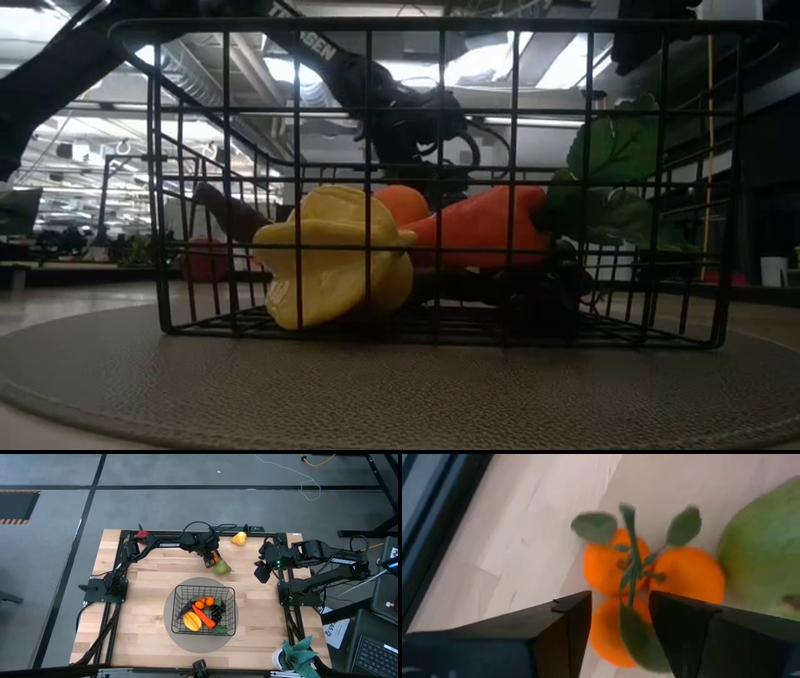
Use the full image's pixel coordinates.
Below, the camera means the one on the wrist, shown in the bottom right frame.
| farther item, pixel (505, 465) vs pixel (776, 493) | pixel (505, 465) |
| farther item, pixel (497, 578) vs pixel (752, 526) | pixel (497, 578) |
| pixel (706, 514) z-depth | 14.2 cm |
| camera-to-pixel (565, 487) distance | 15.5 cm |
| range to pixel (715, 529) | 14.0 cm |
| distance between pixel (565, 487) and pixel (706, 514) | 10.6 cm |
